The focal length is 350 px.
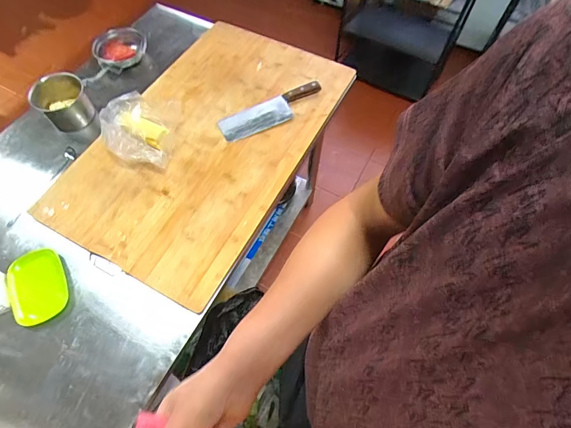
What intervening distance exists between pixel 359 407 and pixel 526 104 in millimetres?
299

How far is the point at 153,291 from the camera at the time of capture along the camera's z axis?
776 mm

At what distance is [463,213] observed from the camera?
0.243 metres

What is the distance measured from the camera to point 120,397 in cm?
67.5

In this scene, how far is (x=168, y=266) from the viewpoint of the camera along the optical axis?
801mm

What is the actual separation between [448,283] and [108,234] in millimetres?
803

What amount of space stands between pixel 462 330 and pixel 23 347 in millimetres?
854

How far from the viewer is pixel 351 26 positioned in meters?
2.025

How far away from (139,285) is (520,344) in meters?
0.740

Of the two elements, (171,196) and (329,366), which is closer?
(329,366)

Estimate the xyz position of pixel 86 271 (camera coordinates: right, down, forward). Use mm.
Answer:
(-457, 132, 804)

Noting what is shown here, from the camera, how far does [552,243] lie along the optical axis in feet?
0.636

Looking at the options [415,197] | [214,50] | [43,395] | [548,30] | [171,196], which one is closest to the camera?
[548,30]

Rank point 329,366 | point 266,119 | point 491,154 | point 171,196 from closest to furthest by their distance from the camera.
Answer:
point 491,154 < point 329,366 < point 171,196 < point 266,119

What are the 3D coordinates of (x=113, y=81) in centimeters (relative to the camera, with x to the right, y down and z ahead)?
(-57.0, -44.1, 116.5)

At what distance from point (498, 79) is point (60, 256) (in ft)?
3.003

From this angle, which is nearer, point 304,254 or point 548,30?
point 548,30

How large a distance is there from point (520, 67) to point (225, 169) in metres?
0.785

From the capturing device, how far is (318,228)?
1.451 ft

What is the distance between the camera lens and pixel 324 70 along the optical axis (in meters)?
1.082

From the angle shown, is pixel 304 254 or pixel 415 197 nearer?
pixel 415 197

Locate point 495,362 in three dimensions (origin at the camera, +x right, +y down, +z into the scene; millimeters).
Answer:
(135, 96, 226)

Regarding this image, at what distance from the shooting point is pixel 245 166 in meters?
0.936
